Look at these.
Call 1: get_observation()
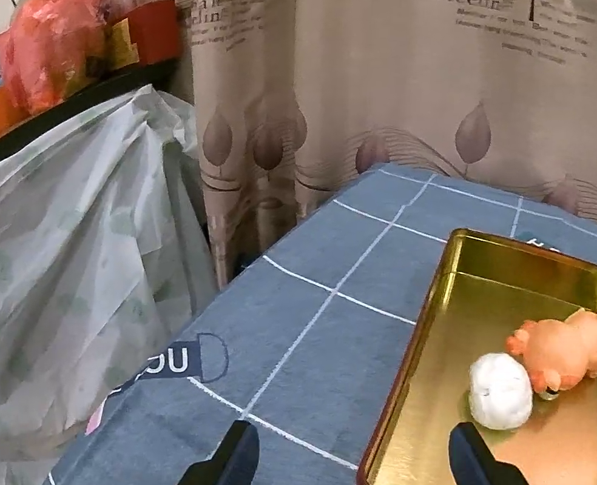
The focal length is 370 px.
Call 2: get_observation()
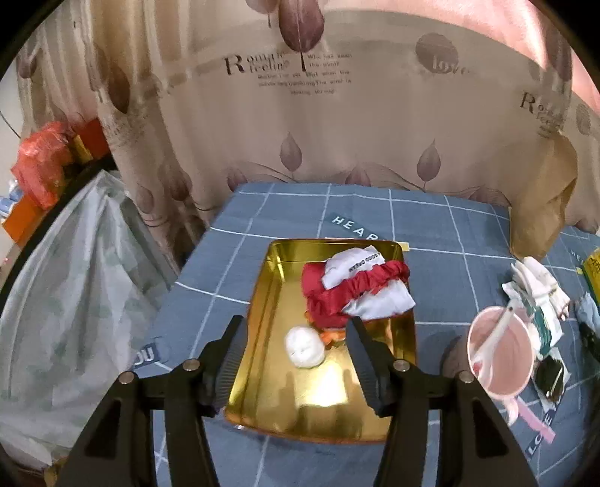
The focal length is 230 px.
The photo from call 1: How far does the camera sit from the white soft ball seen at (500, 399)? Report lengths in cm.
17.5 centimetres

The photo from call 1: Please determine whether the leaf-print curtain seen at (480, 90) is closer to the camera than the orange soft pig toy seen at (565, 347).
No

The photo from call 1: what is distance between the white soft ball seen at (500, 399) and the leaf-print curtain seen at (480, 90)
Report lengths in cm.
39.2 centimetres

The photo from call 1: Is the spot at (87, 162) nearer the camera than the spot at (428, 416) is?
No

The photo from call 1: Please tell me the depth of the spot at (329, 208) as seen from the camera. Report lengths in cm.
41.1 centimetres

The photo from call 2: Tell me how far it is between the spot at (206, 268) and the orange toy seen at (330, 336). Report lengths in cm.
22.6 centimetres

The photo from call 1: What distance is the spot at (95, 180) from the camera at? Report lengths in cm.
55.7 centimetres

